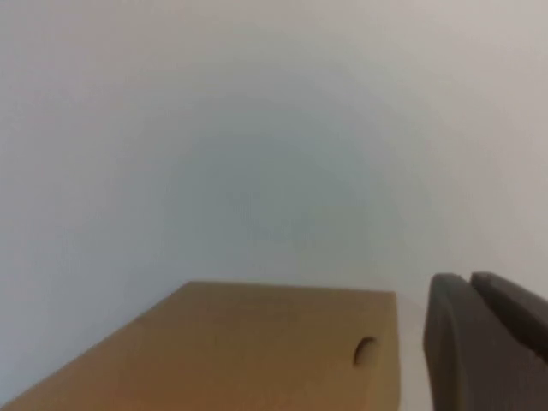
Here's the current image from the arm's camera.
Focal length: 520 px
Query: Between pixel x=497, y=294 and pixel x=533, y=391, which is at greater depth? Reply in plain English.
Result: Between pixel x=533, y=391 and pixel x=497, y=294, the one that lies farther from the camera is pixel x=497, y=294.
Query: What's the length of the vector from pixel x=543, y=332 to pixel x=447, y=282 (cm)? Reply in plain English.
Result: The 3D distance between pixel x=543, y=332 and pixel x=447, y=282 comes to 2.3 cm.
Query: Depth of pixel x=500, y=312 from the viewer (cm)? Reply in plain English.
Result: The distance between the lens and pixel x=500, y=312 is 9.6 cm.
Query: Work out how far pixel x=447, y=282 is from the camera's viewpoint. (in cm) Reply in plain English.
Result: From the lens, pixel x=447, y=282 is about 10.8 cm away.
